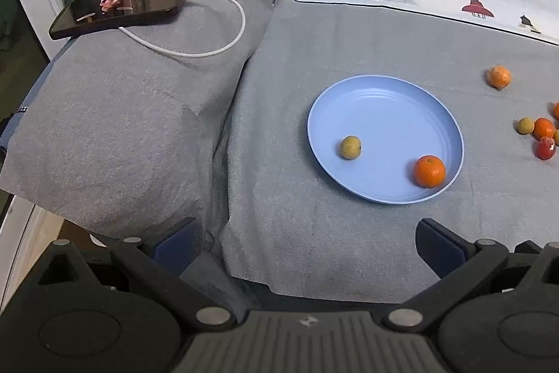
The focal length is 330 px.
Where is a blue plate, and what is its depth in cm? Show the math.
Position in the image: (399, 123)
Endpoints: (313, 103), (457, 175)
Apparent size = sqrt((457 - 313)^2 + (175 - 103)^2) = 161 px
Real size: about 19.8 cm
Distance = focal length * real size / apparent size = 330 * 19.8 / 161 = 40.6 cm
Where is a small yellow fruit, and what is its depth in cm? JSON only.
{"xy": [351, 146], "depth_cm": 37.7}
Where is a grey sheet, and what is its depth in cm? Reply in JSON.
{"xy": [297, 234], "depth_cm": 33.6}
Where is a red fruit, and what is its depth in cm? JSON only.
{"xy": [546, 146], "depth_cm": 39.2}
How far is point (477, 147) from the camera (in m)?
0.412
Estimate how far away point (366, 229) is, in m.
0.341
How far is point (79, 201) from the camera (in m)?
0.192
